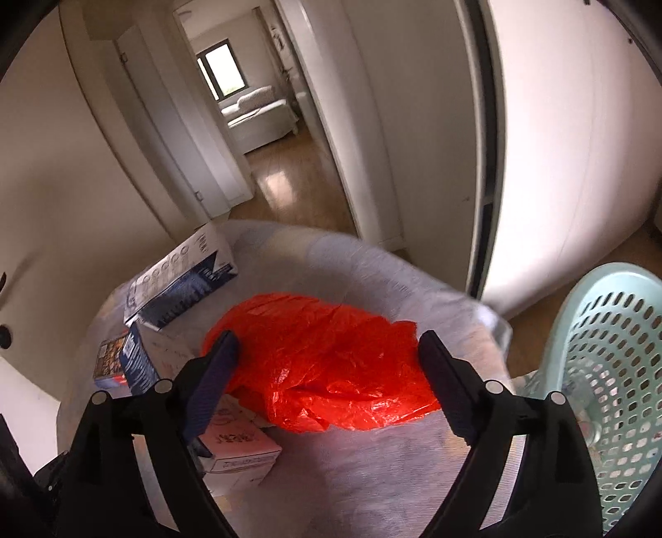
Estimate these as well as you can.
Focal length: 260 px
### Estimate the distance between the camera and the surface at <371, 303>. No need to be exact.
0.17 m

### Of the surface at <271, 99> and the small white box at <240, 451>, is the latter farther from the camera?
No

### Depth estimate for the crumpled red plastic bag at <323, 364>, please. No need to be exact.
0.09 m

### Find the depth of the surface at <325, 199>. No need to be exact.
1.78 m

